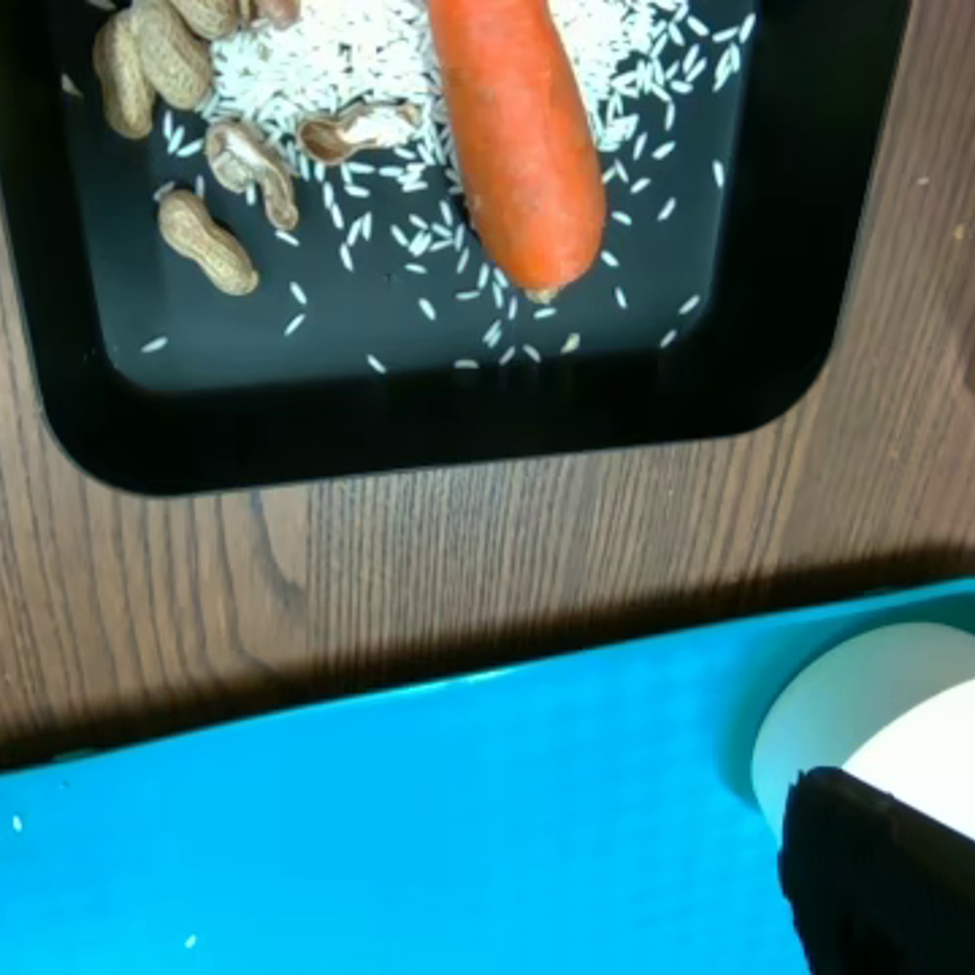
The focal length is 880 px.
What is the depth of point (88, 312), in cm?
20.9
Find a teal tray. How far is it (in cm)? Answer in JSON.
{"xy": [494, 821], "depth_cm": 32.2}
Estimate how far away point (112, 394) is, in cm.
21.9
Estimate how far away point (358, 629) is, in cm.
27.5
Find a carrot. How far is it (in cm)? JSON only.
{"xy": [518, 117], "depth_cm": 18.6}
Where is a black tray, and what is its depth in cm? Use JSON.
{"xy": [266, 407], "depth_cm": 22.9}
